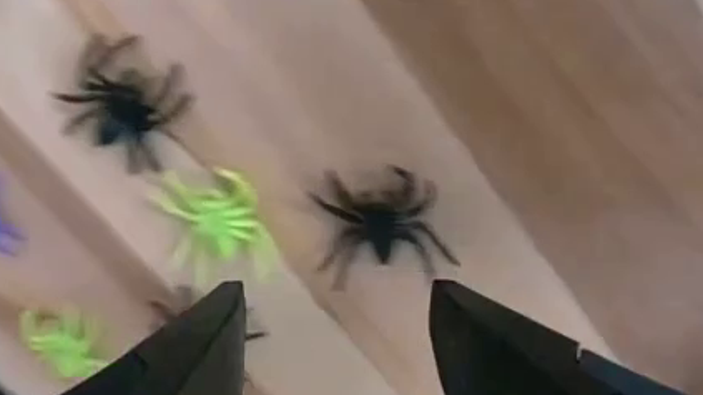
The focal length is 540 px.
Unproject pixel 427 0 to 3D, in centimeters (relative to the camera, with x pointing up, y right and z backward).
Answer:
(3.7, 1.4, -10.3)

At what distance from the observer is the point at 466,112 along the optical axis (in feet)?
0.365

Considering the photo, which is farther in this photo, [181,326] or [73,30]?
[73,30]

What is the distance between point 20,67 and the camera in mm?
123

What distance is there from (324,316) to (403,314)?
0.021 m

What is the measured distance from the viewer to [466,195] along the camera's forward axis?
120mm

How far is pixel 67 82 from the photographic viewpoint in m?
0.123

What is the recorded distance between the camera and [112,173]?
132 mm

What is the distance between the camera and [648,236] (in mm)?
117

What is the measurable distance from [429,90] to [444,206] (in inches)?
1.04

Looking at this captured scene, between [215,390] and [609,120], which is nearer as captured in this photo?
[215,390]

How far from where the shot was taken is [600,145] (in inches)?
4.34

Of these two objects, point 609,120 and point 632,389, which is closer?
point 632,389

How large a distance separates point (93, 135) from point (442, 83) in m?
0.084

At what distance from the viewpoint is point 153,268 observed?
14.5 centimetres

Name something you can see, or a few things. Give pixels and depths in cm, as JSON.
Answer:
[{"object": "black spider", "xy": [379, 218], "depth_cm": 12.6}]

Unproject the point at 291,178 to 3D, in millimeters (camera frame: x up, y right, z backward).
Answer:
(4, -14, -125)

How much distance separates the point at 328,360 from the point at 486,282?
50mm
